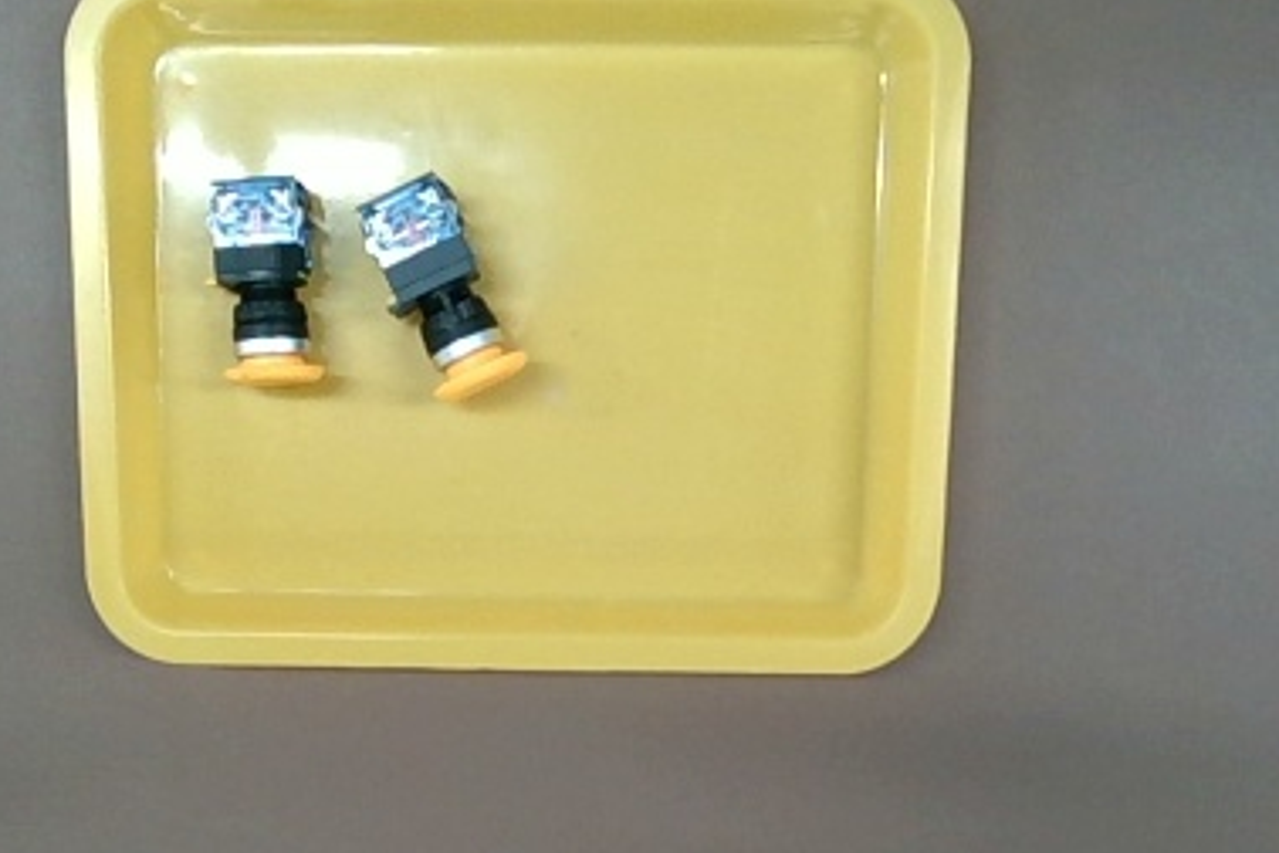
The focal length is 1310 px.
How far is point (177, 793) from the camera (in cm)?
55.7
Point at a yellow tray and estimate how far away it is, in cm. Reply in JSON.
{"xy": [702, 154], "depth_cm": 51.1}
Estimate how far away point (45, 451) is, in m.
0.536
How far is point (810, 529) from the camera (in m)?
0.533
